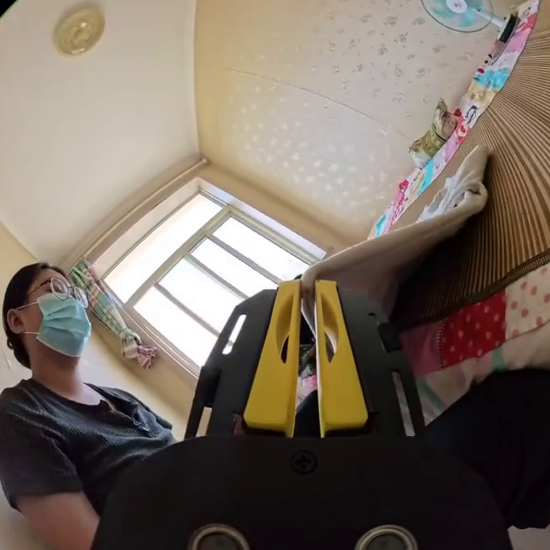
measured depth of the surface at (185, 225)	2.97 m
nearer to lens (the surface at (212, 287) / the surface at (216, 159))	The surface at (212, 287)
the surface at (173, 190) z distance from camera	2.84 m
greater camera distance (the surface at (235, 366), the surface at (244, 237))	The surface at (244, 237)
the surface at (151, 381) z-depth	1.80 m
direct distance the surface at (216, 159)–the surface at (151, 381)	2.90 m
